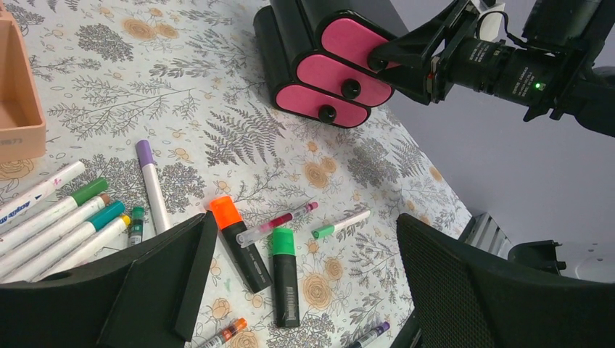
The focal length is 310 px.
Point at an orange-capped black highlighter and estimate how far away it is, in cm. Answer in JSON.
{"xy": [249, 260], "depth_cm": 31.6}
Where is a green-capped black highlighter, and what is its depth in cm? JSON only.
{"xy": [285, 259], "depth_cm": 33.7}
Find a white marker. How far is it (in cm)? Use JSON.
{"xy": [39, 192], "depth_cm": 24.6}
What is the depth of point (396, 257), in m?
0.47
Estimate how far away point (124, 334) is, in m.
0.08
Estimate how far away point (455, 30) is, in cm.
37.7
